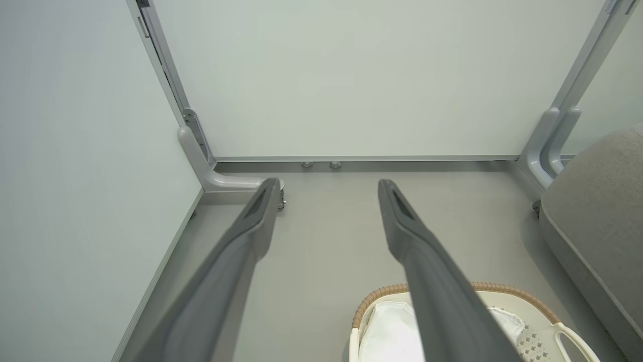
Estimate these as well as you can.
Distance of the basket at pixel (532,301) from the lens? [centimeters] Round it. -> Roughly 34 centimeters from the viewpoint.
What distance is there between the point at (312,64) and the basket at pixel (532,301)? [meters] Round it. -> They're about 0.59 meters apart.
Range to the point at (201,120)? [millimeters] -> The camera is 650 millimeters from the point at (201,120).
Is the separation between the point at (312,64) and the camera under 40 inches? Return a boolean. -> True
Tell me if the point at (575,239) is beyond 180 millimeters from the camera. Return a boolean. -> True
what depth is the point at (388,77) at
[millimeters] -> Close to 574 millimeters.
